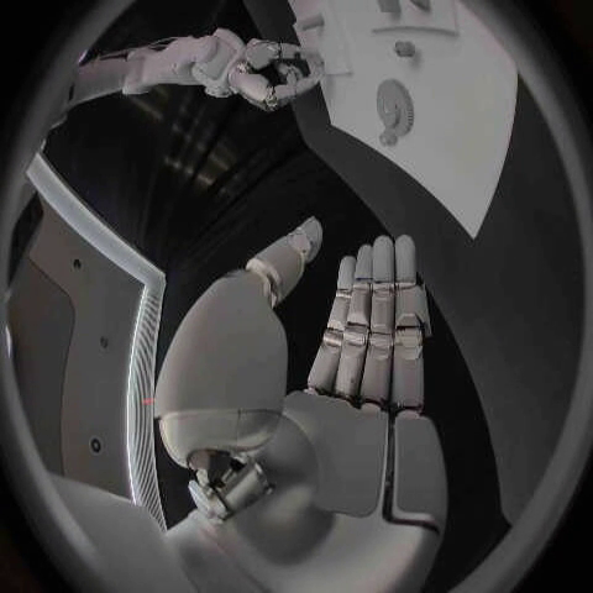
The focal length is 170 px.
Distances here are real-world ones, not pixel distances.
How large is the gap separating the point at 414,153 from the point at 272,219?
3.540ft

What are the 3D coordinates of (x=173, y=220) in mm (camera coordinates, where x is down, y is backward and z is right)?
(-614, -1333, -1231)

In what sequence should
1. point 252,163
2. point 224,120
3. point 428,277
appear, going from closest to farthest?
point 428,277 < point 224,120 < point 252,163

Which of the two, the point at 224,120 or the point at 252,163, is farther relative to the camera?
the point at 252,163

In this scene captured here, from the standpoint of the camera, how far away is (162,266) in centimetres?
153.4

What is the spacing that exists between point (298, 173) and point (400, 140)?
121.9cm

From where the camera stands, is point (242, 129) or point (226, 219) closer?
point (242, 129)

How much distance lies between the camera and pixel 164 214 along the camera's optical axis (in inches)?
49.67

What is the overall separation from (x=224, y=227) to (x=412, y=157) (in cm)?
144.5

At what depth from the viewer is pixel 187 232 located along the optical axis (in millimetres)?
1464

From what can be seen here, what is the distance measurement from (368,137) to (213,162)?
1.438 meters

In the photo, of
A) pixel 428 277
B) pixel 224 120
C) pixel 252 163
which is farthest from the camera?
pixel 252 163

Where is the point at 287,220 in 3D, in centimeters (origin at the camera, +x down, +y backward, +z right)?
(-41.4, -108.1, -7.4)

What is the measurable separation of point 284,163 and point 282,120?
1.008 feet

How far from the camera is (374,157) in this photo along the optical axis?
0.235 metres

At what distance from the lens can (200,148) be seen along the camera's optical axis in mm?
1037

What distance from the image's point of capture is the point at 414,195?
19.4 cm

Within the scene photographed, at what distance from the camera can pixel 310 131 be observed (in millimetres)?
423

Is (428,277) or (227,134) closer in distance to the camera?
(428,277)

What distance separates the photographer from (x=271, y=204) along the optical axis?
1.186m

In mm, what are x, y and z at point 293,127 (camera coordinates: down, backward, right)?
(-1139, -1137, -41)

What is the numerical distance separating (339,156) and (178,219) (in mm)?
1647

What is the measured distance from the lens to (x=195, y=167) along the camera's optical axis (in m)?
1.119
